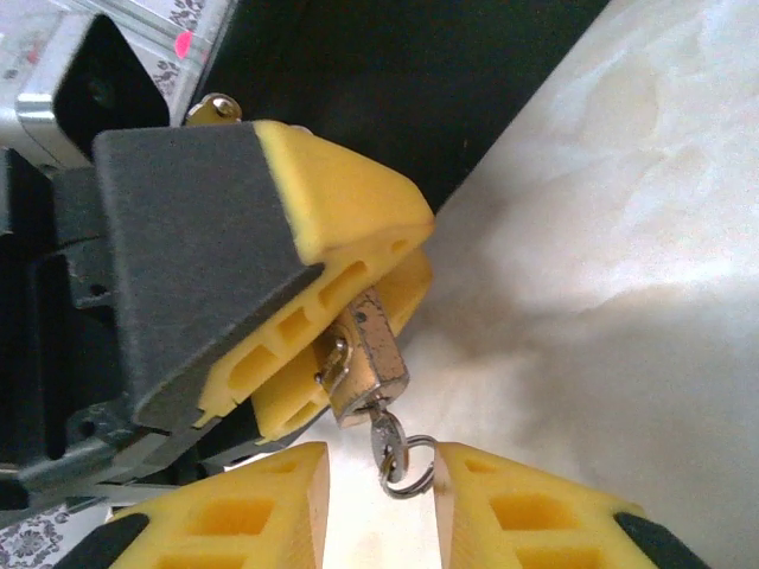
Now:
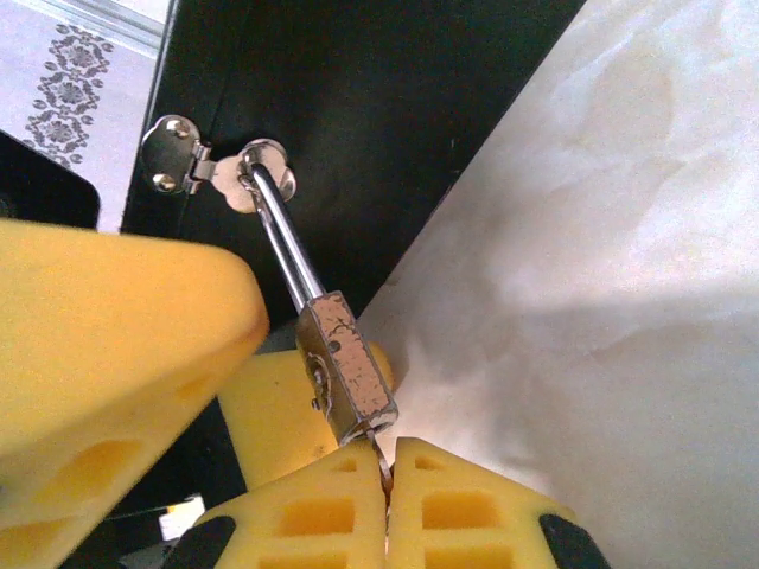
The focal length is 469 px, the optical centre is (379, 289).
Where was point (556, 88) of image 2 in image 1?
[558, 92]
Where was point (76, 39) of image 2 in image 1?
hidden
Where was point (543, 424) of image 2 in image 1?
[532, 381]
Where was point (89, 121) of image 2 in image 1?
hidden
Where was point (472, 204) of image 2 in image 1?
[476, 193]
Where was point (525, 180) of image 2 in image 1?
[526, 171]
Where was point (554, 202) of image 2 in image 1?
[551, 189]
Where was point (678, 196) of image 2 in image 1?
[658, 182]
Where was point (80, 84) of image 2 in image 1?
hidden
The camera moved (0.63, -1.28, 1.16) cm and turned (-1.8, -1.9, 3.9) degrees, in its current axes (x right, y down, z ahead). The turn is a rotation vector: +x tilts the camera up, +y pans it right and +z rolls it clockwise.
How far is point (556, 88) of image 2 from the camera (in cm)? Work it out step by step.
Match in image 1: (558, 92)
Lens distortion: small
Corrected for the turn = (558, 92) rotated by (1.8, 1.9, -3.9) degrees = (564, 59)
Shift in y = 59 − 88 = -29 px
Pixels from centre = 59 − 289 = -230 px
Depth = (focal length × move down − pixels from centre × move ahead) / shift = (469 × (-1.28) − (-230) × 1.16) / (-29) = (-600.32 − (-266.8)) / (-29) = -333.52 / (-29) = 11.5 cm
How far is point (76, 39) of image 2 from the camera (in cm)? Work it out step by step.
Match in image 1: hidden, so can't triangulate
Depth by eye ≈ 66.0 cm
